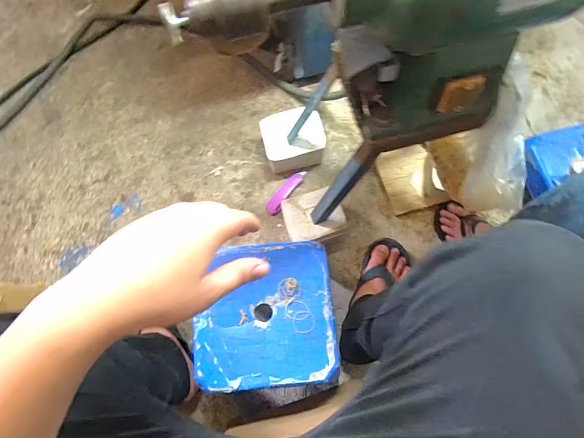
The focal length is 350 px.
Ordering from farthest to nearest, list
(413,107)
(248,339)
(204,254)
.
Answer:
(248,339)
(413,107)
(204,254)

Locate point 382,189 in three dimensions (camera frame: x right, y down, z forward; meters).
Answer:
(0.234, -0.076, 0.896)

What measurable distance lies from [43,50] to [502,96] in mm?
1263

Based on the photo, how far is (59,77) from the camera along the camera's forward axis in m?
1.050

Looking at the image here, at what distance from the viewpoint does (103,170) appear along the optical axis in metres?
0.953

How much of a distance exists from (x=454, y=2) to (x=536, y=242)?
23.5 cm

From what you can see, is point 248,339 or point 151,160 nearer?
point 248,339

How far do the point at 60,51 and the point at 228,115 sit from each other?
0.581m

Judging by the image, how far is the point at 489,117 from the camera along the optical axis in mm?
550

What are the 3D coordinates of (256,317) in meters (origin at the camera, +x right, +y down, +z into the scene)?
(-0.066, 0.183, 0.641)

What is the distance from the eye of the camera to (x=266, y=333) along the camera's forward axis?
0.632m

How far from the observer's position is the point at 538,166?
2.620ft

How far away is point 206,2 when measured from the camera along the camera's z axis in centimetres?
34.4

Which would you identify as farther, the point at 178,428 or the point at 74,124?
the point at 74,124

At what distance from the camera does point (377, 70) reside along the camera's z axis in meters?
0.492

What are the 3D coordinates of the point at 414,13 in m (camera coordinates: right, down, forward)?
(0.122, -0.205, 0.345)

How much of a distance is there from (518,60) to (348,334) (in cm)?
56.9

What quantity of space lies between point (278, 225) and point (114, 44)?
0.792 m

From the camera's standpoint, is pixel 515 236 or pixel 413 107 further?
pixel 413 107

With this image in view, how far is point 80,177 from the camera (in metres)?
0.949

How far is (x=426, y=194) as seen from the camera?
0.880 metres

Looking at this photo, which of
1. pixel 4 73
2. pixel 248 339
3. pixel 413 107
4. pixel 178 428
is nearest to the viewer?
pixel 178 428

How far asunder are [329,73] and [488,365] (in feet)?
1.826
